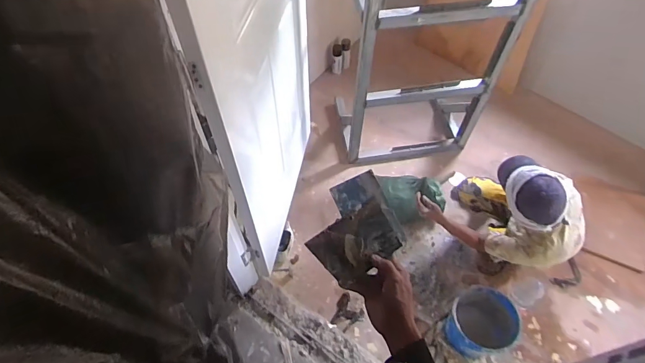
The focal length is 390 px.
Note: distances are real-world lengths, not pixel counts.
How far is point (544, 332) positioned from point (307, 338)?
120.1 centimetres

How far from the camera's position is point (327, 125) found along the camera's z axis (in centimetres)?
230.4

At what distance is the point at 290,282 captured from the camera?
1892 mm

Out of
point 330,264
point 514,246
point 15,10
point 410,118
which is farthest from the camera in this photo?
point 410,118

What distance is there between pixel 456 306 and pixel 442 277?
0.289m

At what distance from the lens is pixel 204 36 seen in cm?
69.4

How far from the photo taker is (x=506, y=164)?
1504 millimetres

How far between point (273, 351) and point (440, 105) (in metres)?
1.674

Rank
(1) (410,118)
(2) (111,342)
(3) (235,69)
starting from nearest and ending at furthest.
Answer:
1. (2) (111,342)
2. (3) (235,69)
3. (1) (410,118)

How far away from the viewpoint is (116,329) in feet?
1.456

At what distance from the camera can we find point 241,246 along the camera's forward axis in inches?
51.69

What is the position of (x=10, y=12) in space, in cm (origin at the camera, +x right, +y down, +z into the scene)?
(-20.5, -11.1, 25.6)

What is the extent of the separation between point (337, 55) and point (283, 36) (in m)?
1.430

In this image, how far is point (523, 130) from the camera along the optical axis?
2502mm

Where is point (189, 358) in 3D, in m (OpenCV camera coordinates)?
(-0.177, 0.235, 0.532)

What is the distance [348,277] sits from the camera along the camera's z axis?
65.7 cm

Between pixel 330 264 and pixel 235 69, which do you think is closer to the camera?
pixel 330 264

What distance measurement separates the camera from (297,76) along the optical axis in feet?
4.990

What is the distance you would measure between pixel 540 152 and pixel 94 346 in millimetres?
2708

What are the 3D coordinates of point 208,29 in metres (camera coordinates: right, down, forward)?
(-0.206, -0.274, 0.703)

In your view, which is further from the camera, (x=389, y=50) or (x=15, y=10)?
(x=389, y=50)

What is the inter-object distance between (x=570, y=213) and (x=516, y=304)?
606 millimetres

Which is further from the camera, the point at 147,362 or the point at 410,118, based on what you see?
the point at 410,118
